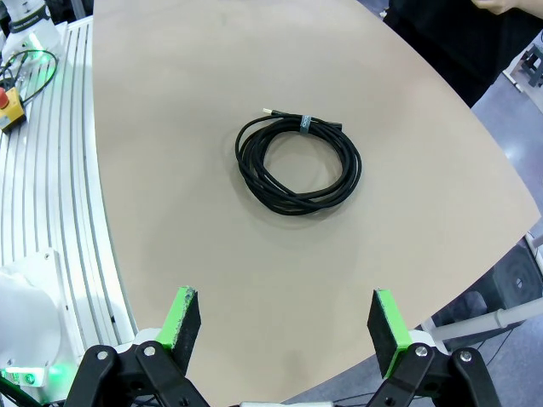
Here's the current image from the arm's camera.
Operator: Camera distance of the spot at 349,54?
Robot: roughly 487 mm
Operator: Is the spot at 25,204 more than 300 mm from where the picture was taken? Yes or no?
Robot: yes
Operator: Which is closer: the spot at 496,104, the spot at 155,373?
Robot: the spot at 155,373
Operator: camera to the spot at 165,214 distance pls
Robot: roughly 318 mm
